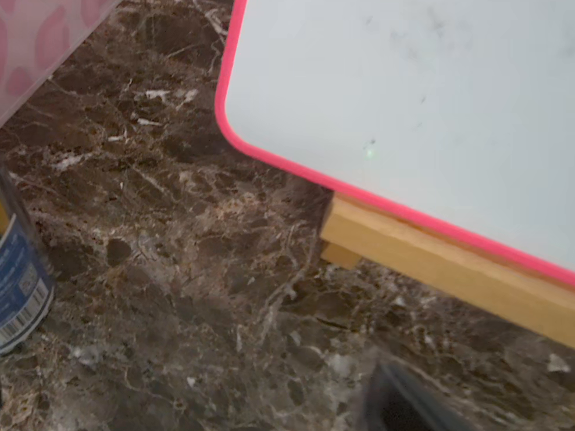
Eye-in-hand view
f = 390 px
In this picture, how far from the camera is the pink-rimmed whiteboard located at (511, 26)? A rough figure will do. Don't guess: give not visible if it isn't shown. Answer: 17 cm.
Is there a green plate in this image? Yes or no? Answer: No.
